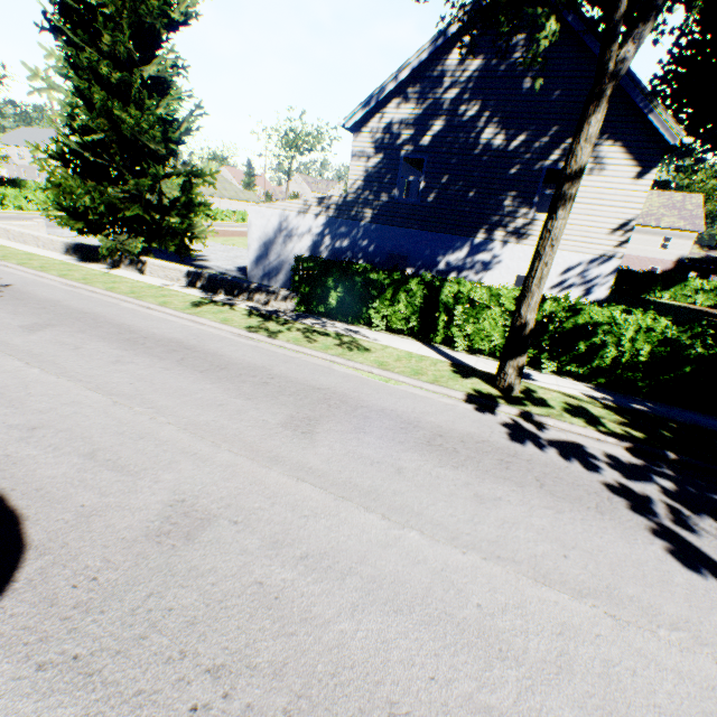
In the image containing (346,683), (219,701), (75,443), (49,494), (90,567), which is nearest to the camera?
(219,701)

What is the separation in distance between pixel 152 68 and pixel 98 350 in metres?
12.2

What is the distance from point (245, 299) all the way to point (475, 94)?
35.4 ft

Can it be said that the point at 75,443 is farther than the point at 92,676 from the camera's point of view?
Yes

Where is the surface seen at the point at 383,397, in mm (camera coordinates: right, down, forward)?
(576, 883, 8188)

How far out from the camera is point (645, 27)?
20.9 ft

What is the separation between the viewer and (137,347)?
29.3 feet

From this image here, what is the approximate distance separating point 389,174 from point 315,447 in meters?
11.8

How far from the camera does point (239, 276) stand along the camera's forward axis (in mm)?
18750

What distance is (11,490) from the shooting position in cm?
452

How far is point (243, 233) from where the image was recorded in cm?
3781

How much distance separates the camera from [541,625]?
3.78 metres

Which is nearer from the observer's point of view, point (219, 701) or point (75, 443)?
point (219, 701)

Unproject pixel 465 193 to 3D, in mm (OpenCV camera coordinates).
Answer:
(3896, -6017, 13055)

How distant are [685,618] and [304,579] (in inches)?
170

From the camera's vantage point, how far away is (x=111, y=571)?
12.2 feet

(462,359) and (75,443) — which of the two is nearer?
(75,443)

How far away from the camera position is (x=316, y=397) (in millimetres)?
7766

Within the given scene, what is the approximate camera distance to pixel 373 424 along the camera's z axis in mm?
7051

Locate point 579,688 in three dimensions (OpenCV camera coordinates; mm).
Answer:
(2031, 3029, 3291)

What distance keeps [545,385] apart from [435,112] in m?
10.2

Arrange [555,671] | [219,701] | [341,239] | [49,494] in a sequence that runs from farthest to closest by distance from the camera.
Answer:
1. [341,239]
2. [49,494]
3. [555,671]
4. [219,701]

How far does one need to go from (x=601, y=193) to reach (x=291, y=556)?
13.6 metres
